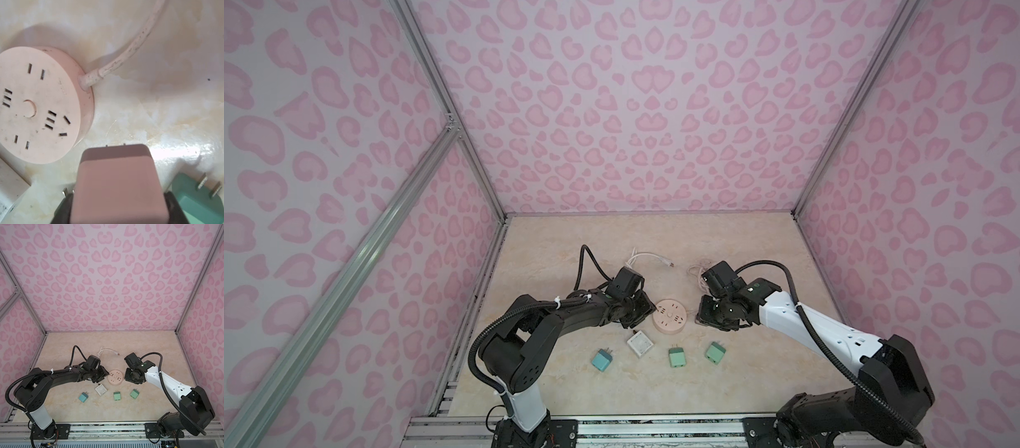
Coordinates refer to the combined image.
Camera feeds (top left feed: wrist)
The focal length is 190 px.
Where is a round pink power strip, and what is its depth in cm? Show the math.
Location: (35, 102)
Edges: (38, 47), (38, 163)
Size in the image = 163 - 47 = 116 px
Physical size: about 9.9 cm
Distance from the camera = focal length * physical size / size in the image = 190 * 9.9 / 116 = 16.2 cm
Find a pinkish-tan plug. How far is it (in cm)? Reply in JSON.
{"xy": [116, 178], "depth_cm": 8.5}
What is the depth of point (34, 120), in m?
0.169
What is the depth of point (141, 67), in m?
0.164
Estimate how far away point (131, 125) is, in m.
0.177
